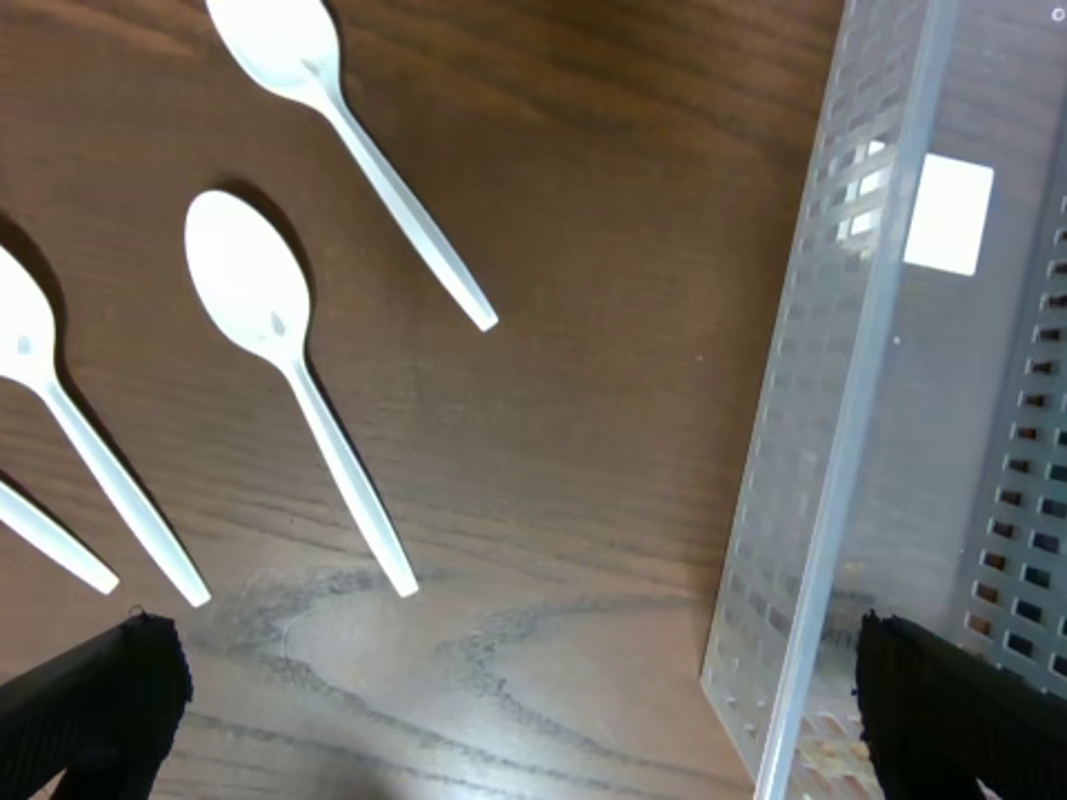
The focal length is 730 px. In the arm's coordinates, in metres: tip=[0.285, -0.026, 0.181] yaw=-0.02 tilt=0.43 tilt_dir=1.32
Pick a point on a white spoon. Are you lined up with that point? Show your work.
White spoon: at (296, 70)
Spot straight below the gripper: (457, 466)
Error right in the picture ≈ -0.060 m
Error up in the picture ≈ 0.148 m
Picture right, in the arm's axes = (cos(yaw), sin(yaw)) = (cos(-0.02), sin(-0.02)) = (1.000, -0.020)
Picture up, in the arm's axes = (-sin(yaw), cos(yaw)) = (0.020, 1.000)
Move = error right × picture right + error up × picture up = -0.060 × (1.000, -0.020) + 0.148 × (0.020, 1.000) = (-0.057, 0.149) m
Target = tip + move = (0.285, -0.026) + (-0.057, 0.149) = (0.228, 0.123) m
Distance to move = √((-0.057)² + 0.149²) = 0.160 m
Lined up (within 0.02 m)? 0.160 ≥ 0.02, so no
